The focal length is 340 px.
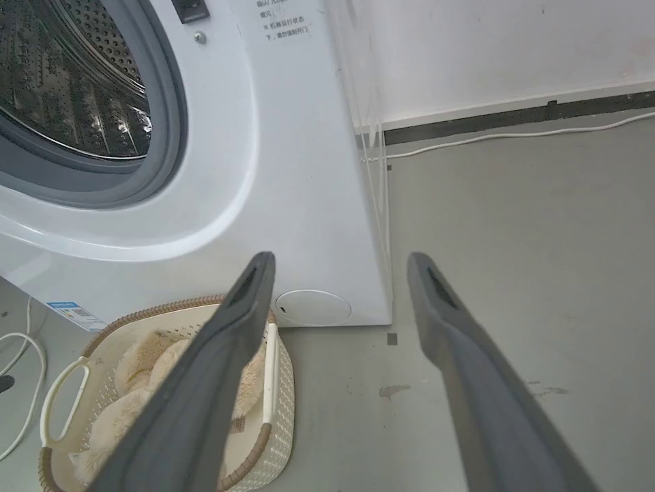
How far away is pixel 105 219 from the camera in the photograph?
0.42 m

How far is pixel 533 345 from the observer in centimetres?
48.1

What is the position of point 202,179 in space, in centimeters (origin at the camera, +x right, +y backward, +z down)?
(-13.3, -35.3, -7.1)

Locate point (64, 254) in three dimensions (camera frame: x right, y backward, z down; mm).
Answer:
(-363, -455, 12)

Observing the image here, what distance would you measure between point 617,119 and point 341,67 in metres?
0.81

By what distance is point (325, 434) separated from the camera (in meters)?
0.47

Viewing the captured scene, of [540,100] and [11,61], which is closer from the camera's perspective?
[11,61]

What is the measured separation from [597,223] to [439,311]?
26.53 inches

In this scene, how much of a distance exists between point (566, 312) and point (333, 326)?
1.195 ft

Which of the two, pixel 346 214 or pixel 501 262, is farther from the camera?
pixel 501 262

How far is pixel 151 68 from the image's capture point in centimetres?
26.5

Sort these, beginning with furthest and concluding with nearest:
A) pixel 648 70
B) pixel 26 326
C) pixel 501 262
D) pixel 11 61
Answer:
pixel 26 326
pixel 648 70
pixel 501 262
pixel 11 61

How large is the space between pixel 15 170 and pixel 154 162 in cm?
20.3

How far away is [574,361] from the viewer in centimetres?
45.4

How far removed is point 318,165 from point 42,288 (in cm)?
54.1

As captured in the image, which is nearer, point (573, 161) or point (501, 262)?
point (501, 262)

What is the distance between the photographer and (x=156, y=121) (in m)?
0.30

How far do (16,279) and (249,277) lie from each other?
0.65 m

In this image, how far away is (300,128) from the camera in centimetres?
27.4

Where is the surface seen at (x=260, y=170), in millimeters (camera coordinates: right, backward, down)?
(-63, -311, -71)

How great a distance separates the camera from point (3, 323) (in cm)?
80.4

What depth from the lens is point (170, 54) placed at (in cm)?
26.3

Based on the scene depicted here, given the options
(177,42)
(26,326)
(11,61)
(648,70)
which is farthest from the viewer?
(26,326)
